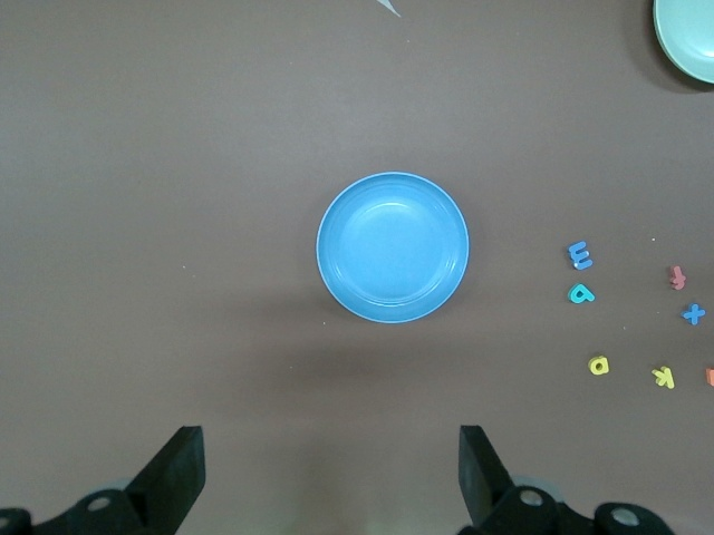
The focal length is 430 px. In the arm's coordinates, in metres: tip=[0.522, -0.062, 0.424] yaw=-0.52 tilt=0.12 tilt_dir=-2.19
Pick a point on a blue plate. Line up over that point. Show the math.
Blue plate: pixel (393, 234)
Where the gripper would land: (356, 254)
Gap right in the image ≈ 0.049 m
Gap up in the image ≈ 0.026 m
Image right, in the arm's axes = (cos(yaw), sin(yaw)) = (cos(-0.52), sin(-0.52)) = (0.868, -0.497)
Image up, in the arm's axes = (-sin(yaw), cos(yaw)) = (0.497, 0.868)
Move = gap right * image right + gap up * image up = 0.049 * (0.868, -0.497) + 0.026 * (0.497, 0.868) = (0.055, -0.002) m
Target = tip + move = (0.522, -0.062) + (0.055, -0.002) = (0.577, -0.064) m
Length of the move = sqrt(0.055^2 + (-0.002)^2) = 0.055 m
Lined up already (within 0.02 m)? 0.055 >= 0.02, so no
